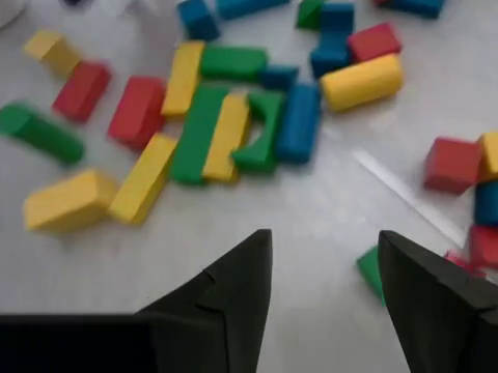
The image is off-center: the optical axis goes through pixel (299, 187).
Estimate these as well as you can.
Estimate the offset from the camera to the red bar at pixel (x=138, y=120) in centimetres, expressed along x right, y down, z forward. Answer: (-13.4, -5.5, 28.1)
